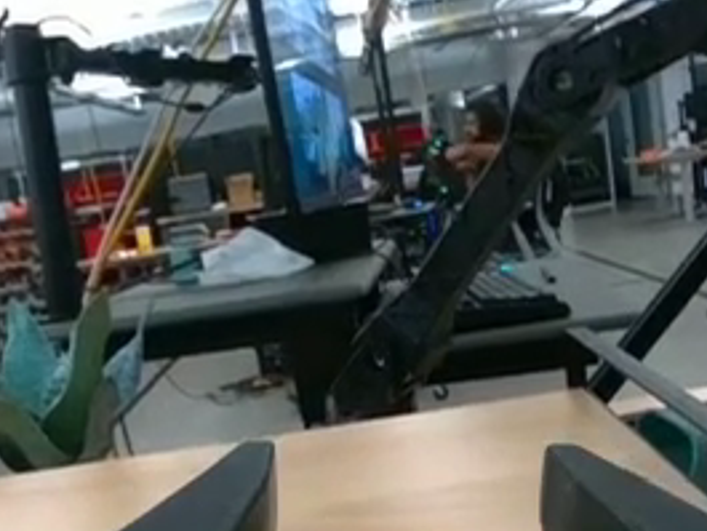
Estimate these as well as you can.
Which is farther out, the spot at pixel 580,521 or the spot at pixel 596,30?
the spot at pixel 596,30
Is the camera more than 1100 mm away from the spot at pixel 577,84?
nope
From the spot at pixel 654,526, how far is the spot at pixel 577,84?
approx. 562 mm
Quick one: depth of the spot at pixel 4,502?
approx. 479 mm
